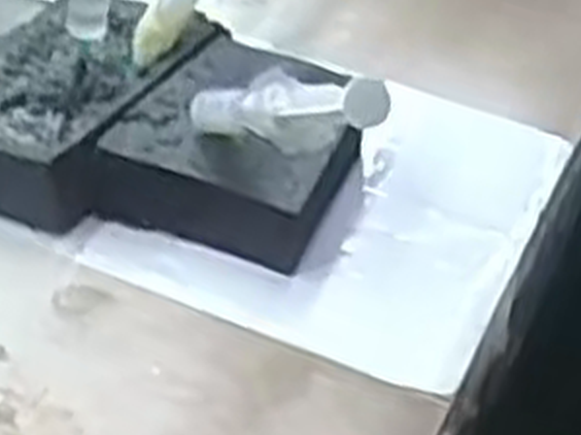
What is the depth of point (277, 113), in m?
0.454
